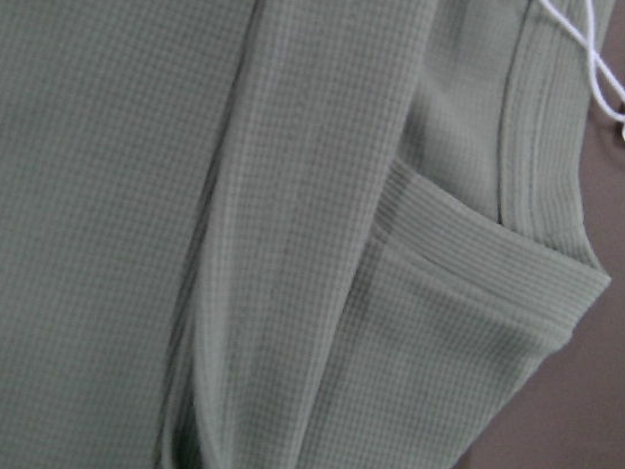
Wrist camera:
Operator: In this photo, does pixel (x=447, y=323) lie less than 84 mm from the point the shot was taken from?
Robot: Nope.
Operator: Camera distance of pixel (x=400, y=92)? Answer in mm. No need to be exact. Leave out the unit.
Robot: 135
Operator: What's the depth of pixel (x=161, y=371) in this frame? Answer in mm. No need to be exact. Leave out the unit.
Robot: 133
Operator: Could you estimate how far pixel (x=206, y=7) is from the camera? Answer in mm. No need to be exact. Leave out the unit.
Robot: 126
